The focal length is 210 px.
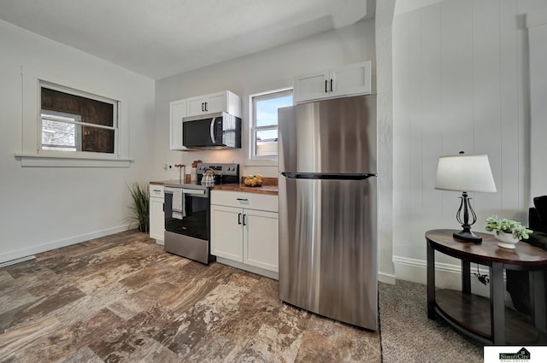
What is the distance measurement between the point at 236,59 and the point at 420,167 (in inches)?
111

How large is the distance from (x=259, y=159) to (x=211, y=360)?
2.20 meters

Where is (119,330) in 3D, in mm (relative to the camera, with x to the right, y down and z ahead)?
(-1077, 1038, 1476)

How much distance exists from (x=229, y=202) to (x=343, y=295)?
1405 millimetres

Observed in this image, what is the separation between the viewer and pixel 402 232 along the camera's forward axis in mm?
2139

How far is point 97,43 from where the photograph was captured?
2852 mm

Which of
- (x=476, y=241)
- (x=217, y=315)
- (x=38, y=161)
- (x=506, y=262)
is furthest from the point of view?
(x=38, y=161)

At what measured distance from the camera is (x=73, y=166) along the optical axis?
9.96 feet

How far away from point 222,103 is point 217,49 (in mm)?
781

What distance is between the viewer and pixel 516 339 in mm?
1220

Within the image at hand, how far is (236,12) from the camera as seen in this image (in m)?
2.23

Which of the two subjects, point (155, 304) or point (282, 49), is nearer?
point (155, 304)

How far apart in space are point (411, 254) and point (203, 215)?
2.26 m

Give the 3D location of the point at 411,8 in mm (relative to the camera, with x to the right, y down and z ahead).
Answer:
(1322, -1661, 2023)

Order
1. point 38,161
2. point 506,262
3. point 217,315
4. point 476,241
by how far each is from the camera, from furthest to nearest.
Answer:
point 38,161 → point 217,315 → point 476,241 → point 506,262

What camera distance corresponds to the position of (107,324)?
153cm

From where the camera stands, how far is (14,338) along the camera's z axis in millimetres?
1386

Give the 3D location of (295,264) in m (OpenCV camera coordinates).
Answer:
(0.17, 0.66, 1.69)

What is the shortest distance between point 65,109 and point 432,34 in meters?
4.56

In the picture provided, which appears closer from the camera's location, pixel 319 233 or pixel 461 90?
pixel 319 233

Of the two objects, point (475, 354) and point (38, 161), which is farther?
point (38, 161)

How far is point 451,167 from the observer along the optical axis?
1441mm

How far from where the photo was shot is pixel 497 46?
178 centimetres
